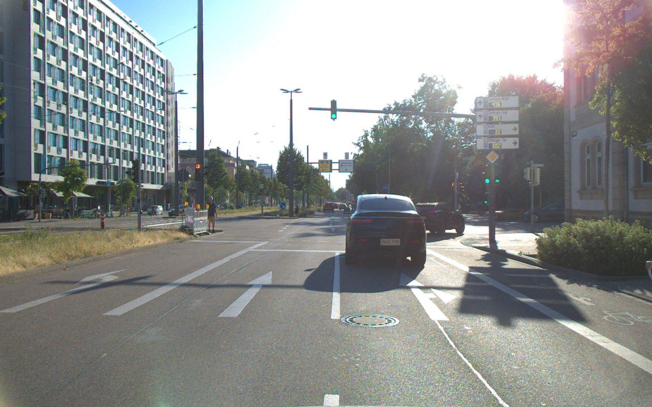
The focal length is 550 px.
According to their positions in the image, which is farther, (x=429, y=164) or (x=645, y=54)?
(x=429, y=164)

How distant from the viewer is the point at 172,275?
1154 cm

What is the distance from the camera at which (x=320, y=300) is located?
8.79 meters

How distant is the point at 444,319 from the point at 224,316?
2.97 m

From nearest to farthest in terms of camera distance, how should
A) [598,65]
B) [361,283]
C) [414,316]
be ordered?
[414,316], [361,283], [598,65]

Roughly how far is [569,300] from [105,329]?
6954 mm

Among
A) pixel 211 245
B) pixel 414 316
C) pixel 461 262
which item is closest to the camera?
pixel 414 316

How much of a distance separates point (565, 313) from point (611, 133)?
24.2ft

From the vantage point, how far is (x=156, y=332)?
665 centimetres

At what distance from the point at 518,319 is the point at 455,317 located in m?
0.83

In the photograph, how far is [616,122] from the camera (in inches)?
526

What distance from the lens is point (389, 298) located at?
360 inches

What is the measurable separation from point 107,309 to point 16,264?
4907mm

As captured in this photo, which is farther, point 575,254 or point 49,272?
point 575,254

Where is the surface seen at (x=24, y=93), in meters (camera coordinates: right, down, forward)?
(-36.35, -12.65, 67.08)

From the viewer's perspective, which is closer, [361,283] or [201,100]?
[361,283]

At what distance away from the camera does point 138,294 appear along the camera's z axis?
9.13 metres

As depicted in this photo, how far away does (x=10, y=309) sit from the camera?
25.7 ft

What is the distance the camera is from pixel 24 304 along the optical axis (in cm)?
828

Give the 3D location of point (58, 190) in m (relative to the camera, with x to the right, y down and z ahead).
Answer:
(-30.89, -1.42, 64.30)

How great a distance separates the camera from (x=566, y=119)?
84.9ft

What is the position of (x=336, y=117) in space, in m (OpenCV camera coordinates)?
(0.48, -3.69, 24.87)

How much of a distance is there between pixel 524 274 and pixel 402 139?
204 feet
